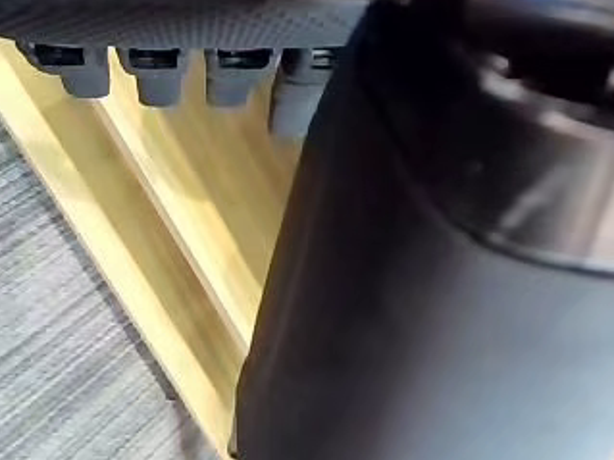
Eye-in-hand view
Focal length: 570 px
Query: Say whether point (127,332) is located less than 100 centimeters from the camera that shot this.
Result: yes
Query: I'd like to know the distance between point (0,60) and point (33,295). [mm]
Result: approx. 235 millimeters
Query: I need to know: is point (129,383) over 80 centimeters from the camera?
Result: no
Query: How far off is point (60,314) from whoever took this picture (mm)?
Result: approx. 555 millimeters
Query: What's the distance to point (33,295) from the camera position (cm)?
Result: approx. 53.7 centimeters
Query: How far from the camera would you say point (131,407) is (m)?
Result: approx. 0.605 meters
